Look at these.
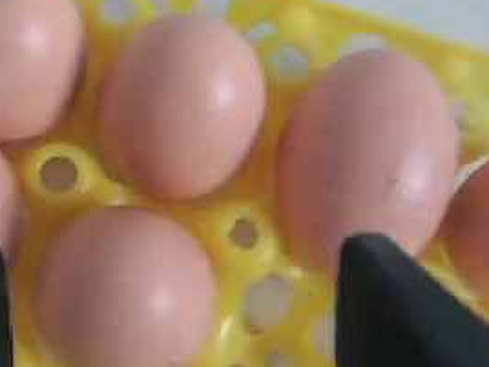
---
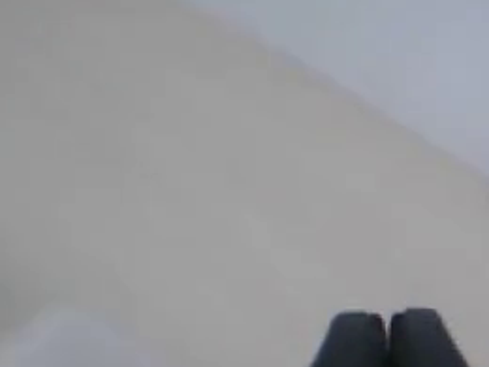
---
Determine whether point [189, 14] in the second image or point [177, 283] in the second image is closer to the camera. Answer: point [177, 283] in the second image
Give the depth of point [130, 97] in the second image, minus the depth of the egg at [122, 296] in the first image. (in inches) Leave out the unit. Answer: 14.1
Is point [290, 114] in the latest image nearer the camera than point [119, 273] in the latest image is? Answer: No.
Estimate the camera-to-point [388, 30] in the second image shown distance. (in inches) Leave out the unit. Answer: 19.6
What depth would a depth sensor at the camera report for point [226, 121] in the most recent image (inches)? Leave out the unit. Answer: 21.3
